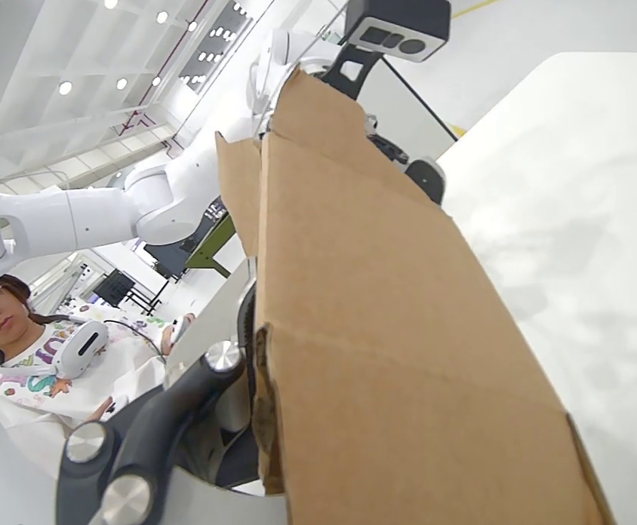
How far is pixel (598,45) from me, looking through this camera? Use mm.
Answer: about 1314 mm
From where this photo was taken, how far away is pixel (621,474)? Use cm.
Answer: about 19.5 cm
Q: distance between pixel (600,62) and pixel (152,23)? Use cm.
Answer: about 672.7 cm
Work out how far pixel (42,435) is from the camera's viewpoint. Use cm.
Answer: about 73.0 cm
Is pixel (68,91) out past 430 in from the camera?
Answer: nope
